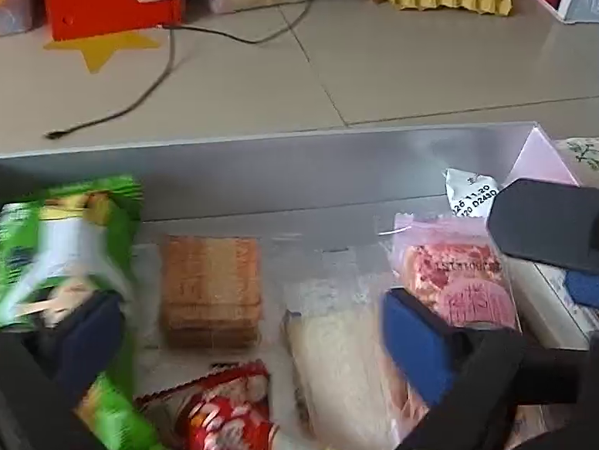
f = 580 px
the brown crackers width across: 35 mm
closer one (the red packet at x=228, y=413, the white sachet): The red packet
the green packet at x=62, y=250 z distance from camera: 173 mm
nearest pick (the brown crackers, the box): The brown crackers
